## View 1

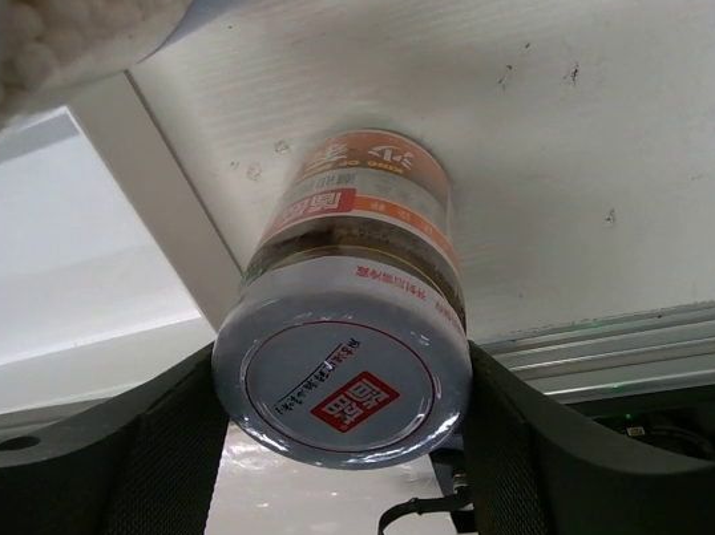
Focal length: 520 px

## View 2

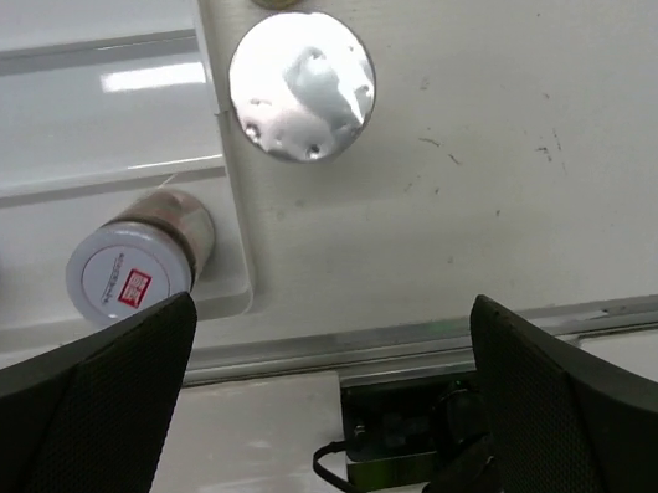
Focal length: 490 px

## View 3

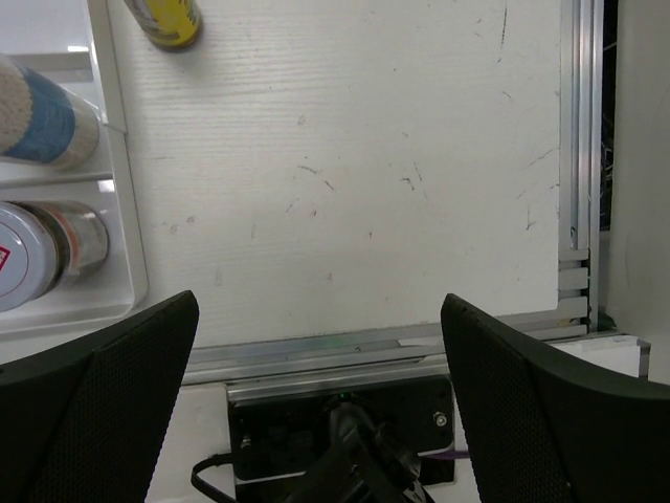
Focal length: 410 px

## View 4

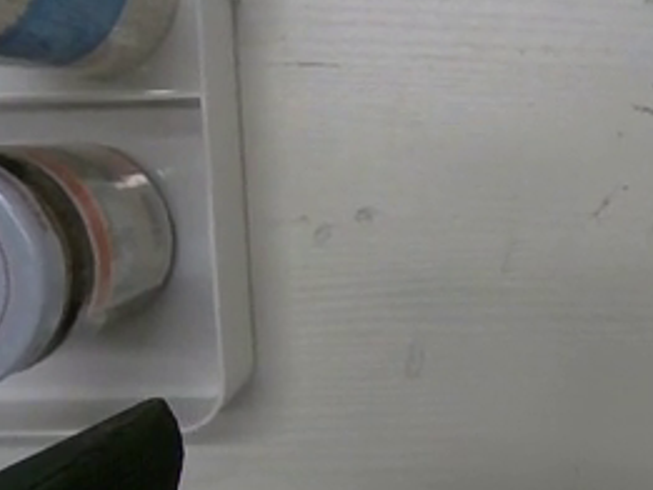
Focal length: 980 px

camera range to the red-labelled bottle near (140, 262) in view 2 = 254 millimeters
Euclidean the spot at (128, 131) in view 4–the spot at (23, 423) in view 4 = 108 millimeters
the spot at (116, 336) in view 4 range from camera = 350 millimeters
